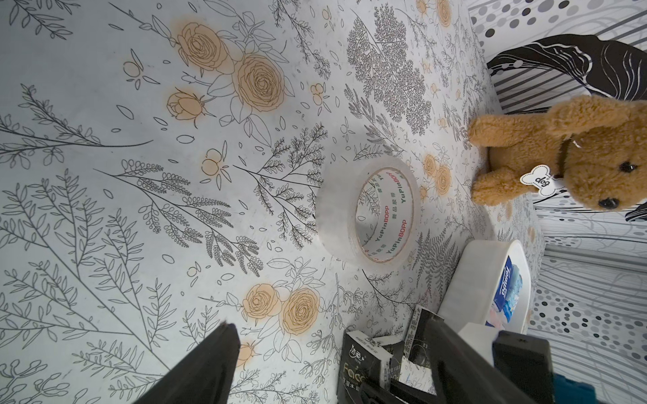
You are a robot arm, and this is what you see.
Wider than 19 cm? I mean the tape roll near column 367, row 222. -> No.
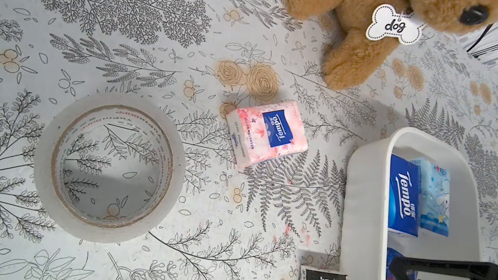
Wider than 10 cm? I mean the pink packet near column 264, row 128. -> No.
